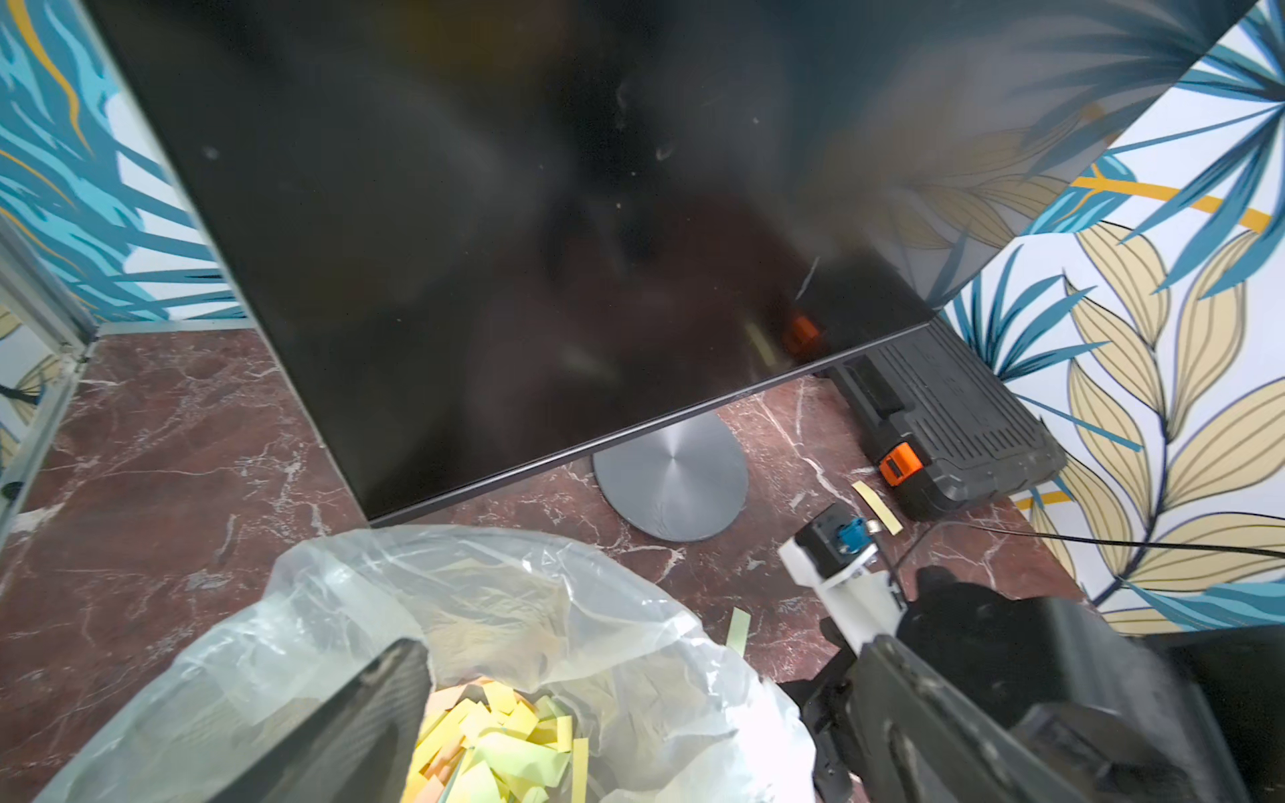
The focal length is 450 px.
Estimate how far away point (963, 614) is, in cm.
18.9
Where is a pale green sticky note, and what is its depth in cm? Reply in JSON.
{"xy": [515, 757], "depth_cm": 31.2}
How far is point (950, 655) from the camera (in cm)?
18.4
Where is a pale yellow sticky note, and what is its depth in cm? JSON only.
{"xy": [863, 489], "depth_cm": 61.8}
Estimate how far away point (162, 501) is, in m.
0.412
